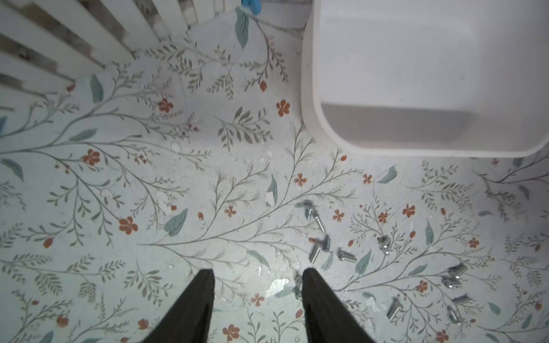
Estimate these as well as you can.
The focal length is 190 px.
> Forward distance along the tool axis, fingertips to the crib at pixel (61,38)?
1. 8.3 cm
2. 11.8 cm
2
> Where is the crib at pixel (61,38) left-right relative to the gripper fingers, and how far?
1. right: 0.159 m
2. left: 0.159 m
2
